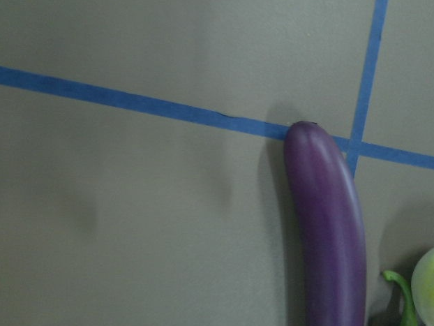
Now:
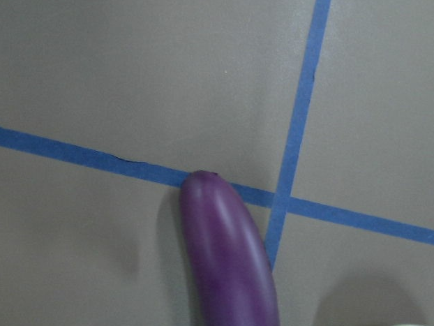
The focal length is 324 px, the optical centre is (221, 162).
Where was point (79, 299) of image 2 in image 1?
[197, 233]
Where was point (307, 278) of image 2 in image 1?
[374, 209]
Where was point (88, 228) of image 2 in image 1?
[202, 175]
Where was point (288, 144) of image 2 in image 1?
[360, 97]
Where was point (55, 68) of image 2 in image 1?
[167, 36]
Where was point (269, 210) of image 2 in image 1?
[345, 153]
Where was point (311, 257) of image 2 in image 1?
[378, 192]
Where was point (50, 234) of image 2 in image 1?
[172, 181]
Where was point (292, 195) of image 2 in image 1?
[363, 140]
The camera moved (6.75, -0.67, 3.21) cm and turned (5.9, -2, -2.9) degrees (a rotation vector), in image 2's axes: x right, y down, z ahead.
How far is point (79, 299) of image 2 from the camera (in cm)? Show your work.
Same point in image 1: (197, 233)
Lens distortion: small
With the camera's turn undone = (197, 233) rotated by (-5.9, 2, 2.9) degrees = (203, 268)
Disparity in x = 203 - 79 = 124 px
Pixels from centre = 203 - 221 = -18 px
Depth = (focal length * move right - pixels from centre * move ahead) / disparity = (324 * 6.75 - (-18) * 3.21) / 124 = (2187 - (-57.78)) / 124 = 2244.78 / 124 = 18.1 cm
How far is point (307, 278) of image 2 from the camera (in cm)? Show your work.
Same point in image 1: (374, 209)
Lens distortion: small
With the camera's turn undone = (374, 209) rotated by (-5.9, 2, 2.9) degrees = (388, 253)
Disparity in x = 388 - 307 = 81 px
Pixels from centre = 388 - 221 = 167 px
Depth = (focal length * move right - pixels from centre * move ahead) / disparity = (324 * 6.75 - 167 * 3.21) / 81 = (2187 - 536.07) / 81 = 1650.93 / 81 = 20.4 cm
